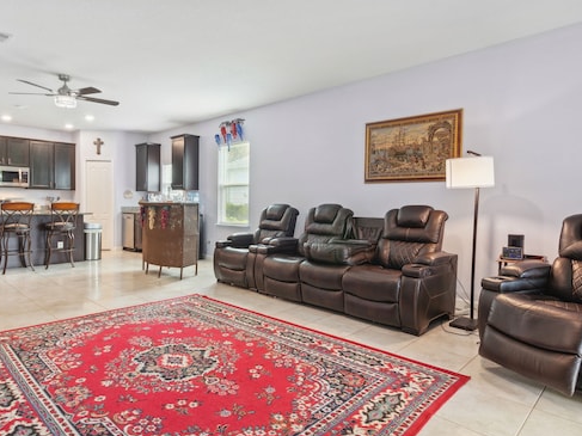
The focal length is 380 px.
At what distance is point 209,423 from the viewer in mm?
1955

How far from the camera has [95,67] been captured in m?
4.44

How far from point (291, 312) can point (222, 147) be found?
3985 millimetres

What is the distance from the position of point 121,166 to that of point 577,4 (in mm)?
8491

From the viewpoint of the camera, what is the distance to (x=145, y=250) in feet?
19.1

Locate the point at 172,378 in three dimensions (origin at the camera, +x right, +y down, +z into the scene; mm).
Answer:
(-750, 1014, 2447)

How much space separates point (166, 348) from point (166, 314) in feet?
2.90

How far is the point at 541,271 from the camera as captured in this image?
113 inches

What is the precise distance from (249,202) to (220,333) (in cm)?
343

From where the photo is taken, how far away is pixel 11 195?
798cm

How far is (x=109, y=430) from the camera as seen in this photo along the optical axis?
1.90m

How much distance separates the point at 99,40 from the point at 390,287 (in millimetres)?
3594

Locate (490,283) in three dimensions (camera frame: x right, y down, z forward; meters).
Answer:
(1.42, 0.47, 2.71)

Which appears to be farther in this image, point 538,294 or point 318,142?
point 318,142

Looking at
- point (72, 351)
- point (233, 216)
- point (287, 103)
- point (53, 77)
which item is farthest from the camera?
point (233, 216)

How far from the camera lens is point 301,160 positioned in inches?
217

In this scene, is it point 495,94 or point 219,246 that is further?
point 219,246

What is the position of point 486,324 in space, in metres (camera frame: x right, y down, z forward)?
(1.35, 0.73, 2.63)

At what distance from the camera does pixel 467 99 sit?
3891 mm

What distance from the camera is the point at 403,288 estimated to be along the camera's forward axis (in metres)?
3.26

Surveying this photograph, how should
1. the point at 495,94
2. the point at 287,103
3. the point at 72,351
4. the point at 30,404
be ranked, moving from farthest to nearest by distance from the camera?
the point at 287,103
the point at 495,94
the point at 72,351
the point at 30,404

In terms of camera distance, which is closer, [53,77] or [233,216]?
[53,77]

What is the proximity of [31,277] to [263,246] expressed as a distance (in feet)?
11.4
